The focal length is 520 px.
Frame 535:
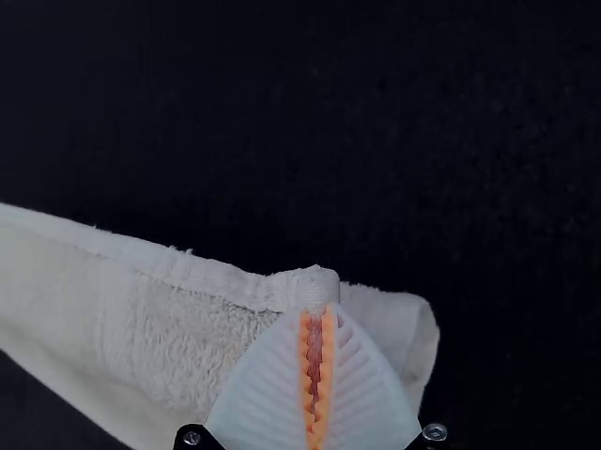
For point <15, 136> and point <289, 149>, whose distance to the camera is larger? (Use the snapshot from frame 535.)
Point <15, 136>.

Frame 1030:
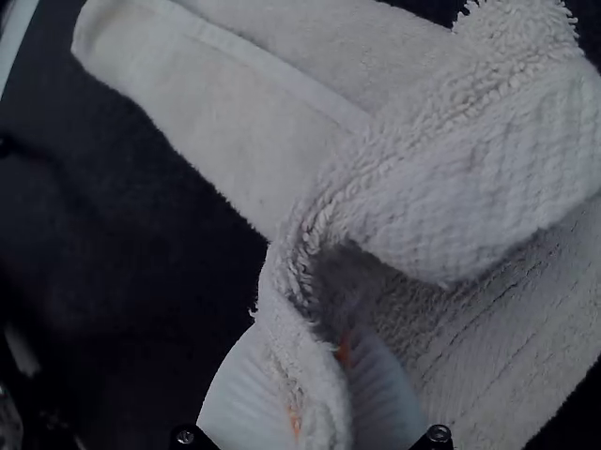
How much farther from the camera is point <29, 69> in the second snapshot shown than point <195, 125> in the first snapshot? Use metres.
0.143 m.

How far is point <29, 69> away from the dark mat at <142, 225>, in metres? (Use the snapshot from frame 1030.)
0.293 m.

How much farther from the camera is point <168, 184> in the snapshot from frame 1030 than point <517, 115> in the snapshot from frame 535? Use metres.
0.066 m.

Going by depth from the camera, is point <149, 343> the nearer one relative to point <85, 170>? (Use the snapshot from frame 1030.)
Yes.

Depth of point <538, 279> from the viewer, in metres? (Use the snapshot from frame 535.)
0.188 m.

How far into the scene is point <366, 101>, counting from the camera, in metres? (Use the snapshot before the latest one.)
0.238 m.

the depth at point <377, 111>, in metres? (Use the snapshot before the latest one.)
0.235 m.

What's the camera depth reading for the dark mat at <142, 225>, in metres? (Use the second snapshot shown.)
0.281 m.

